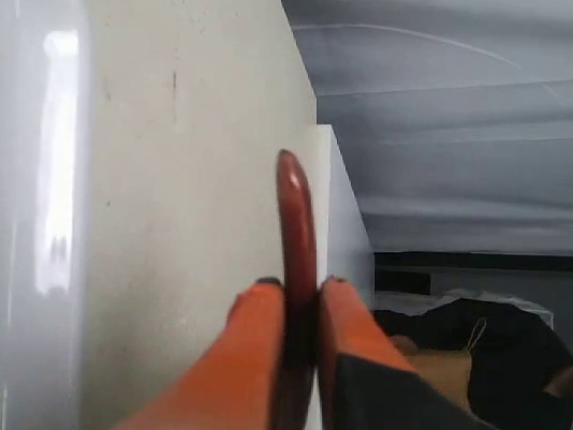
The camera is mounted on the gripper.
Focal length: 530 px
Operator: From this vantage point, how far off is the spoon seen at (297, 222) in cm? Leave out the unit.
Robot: 11.0
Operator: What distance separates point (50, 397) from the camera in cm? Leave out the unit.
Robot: 14.4
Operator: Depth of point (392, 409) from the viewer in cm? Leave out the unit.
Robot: 7.1
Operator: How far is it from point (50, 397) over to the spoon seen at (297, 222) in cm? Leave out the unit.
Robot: 8.6
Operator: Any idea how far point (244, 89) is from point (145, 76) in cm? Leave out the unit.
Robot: 14.0
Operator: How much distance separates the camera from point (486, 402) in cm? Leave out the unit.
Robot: 130.2
